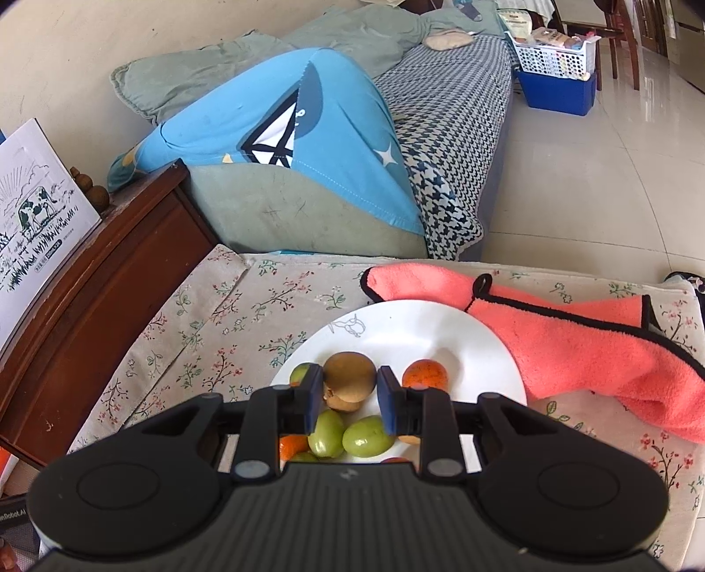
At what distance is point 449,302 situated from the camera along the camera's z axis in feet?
0.834

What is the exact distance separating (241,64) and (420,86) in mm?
482

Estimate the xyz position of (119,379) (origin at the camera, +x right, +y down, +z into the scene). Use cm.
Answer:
(-28.8, 10.5, 33.2)

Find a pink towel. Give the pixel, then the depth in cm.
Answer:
(586, 335), 16.2 cm

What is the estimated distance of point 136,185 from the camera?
430 mm

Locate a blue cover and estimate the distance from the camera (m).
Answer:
(282, 132), 0.292 m

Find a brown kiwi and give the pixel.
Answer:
(349, 374)

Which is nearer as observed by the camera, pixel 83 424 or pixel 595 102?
pixel 83 424

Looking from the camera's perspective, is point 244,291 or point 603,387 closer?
point 603,387

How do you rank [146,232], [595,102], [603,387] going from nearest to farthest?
[603,387], [146,232], [595,102]

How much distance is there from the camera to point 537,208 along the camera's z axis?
0.782m

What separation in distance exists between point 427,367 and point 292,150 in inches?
9.49

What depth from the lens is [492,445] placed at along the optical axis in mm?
68

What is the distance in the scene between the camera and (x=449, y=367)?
225mm

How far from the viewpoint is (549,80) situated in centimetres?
103.6

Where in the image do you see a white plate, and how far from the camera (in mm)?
(406, 321), 262 mm

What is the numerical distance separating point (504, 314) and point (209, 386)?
28.8 cm

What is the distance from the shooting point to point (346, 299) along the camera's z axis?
0.339m

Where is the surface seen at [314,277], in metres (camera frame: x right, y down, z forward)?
(-0.038, -0.022, 0.384)

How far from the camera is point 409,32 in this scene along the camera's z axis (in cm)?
115.1

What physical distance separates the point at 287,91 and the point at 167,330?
32.2 cm
